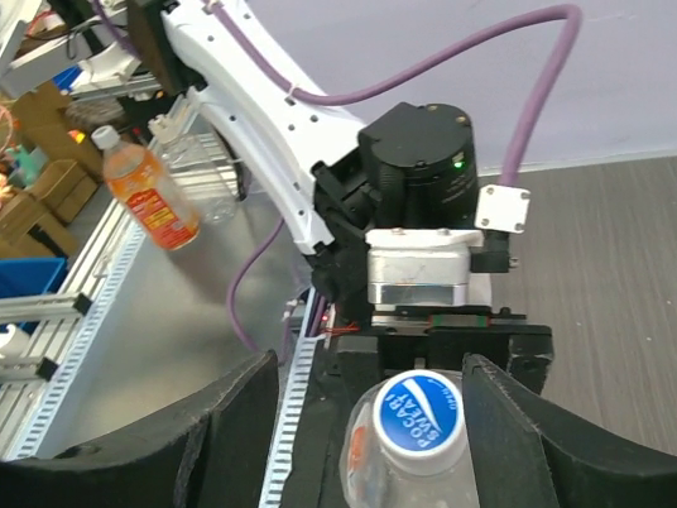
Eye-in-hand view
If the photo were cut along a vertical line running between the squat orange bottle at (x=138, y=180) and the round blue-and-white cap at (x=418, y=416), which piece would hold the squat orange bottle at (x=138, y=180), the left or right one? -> Left
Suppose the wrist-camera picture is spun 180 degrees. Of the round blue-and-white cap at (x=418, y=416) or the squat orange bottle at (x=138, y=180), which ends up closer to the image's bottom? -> The squat orange bottle
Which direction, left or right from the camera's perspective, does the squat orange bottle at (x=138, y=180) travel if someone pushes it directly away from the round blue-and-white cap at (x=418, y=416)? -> Left
